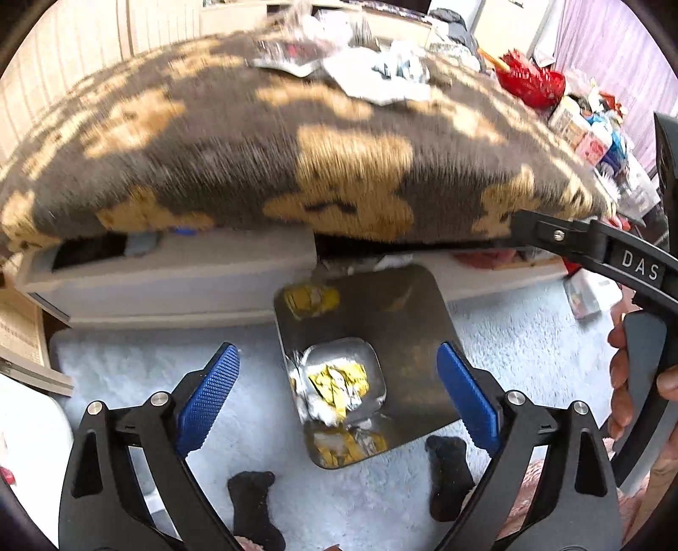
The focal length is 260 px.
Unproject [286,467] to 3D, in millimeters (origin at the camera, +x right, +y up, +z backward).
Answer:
(-94, -345, -362)

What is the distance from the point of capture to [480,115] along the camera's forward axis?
235 mm

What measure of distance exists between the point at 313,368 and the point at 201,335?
0.231m

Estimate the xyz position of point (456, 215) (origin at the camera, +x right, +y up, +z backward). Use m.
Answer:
(0.111, 0.055, -0.229)

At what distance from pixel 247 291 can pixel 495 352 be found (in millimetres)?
563

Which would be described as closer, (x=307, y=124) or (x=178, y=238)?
(x=307, y=124)

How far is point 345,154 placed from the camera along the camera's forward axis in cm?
15.7

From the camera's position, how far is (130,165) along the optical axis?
121mm

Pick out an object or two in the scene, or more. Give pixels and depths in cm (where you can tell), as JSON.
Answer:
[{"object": "blanket-covered table", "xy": [254, 169], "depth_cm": 14.7}, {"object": "shiny metal trash bin", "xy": [419, 339]}, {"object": "crumpled yellow wrapper", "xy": [339, 388], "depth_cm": 39.2}]

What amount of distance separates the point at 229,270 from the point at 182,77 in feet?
0.803

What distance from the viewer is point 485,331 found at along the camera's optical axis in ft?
1.809

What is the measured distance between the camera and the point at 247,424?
389mm

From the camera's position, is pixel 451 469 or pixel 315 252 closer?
pixel 315 252

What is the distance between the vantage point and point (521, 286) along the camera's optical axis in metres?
0.632

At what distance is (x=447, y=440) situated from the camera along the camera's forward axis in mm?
415

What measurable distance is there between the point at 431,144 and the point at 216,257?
0.254 meters

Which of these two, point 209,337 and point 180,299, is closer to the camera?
point 180,299

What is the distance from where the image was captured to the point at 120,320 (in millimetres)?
379
